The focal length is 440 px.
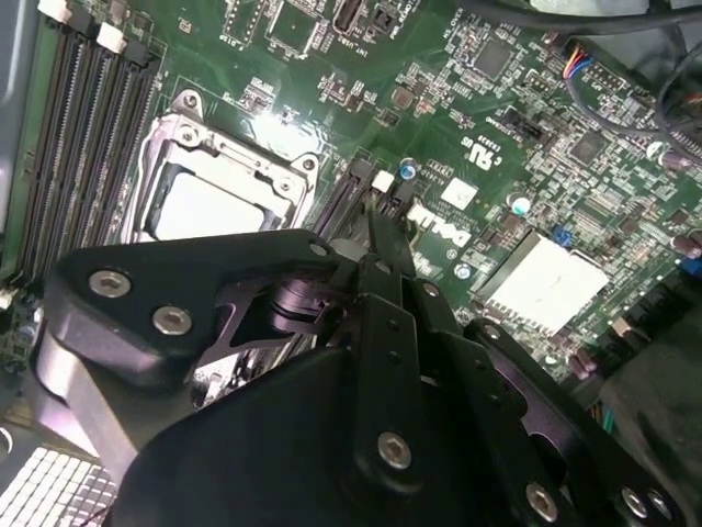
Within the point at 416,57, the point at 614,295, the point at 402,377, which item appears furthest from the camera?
the point at 614,295

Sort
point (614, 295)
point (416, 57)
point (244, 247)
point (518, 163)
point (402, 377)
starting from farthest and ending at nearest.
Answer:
1. point (614, 295)
2. point (518, 163)
3. point (416, 57)
4. point (244, 247)
5. point (402, 377)

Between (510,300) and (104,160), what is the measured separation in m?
0.205

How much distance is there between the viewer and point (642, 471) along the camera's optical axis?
0.303 feet

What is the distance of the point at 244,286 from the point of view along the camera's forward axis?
0.318 ft

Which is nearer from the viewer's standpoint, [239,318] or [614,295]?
[239,318]

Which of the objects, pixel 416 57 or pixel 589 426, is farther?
pixel 416 57

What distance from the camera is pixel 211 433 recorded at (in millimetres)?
62

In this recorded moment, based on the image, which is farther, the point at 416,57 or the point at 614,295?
the point at 614,295

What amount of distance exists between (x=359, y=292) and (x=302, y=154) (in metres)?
0.102

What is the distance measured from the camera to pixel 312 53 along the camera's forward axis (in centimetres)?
17.2

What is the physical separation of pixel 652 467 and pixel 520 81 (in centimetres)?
17.4

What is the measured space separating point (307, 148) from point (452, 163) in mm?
64

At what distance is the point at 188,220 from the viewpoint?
203 millimetres

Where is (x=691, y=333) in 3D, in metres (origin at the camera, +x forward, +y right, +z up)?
(0.195, 0.155, -0.033)

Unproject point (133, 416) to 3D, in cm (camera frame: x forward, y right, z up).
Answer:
(6.6, -3.3, -2.4)

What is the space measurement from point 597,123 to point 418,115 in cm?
7.6

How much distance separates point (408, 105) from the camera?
0.181 meters

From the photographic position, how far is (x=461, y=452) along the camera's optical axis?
78mm

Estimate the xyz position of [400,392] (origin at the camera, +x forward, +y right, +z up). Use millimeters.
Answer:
(77, 9, -24)

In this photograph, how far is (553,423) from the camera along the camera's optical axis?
0.334ft

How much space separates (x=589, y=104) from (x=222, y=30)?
15.2 centimetres

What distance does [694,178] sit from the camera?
194 millimetres
